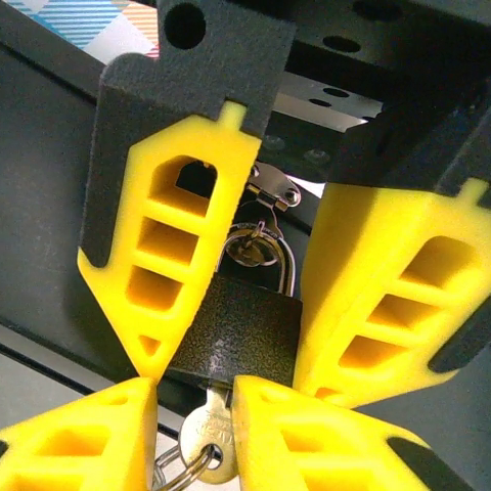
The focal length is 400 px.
How far up or down in the gripper frame must the TCP shift to be aligned with the padlock at [236, 327] in inches? -> up: 0.5 inches
How far up or down in the gripper frame must the TCP shift to be aligned with the key at [213, 439] in inches? -> down: 0.4 inches
Tell me the sideways offset of the padlock at [236, 327] relative to the end effector. I need it in inches. -> right: 0.4 inches
What's the approach-axis offset to the padlock at [236, 327] from the fingertips in inches? -> approximately 0.4 inches
